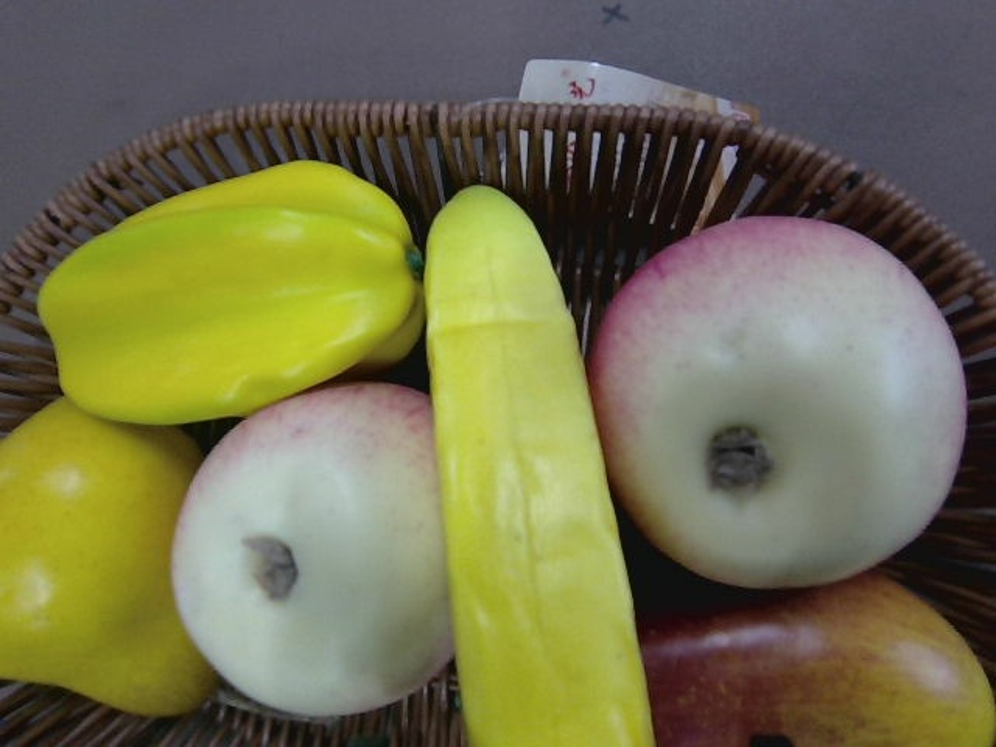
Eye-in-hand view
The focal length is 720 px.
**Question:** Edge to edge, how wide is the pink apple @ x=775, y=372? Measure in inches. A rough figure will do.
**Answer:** Around 3 inches across.

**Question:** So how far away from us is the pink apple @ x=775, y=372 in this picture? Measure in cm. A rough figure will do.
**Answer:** Depth: 14 centimeters.

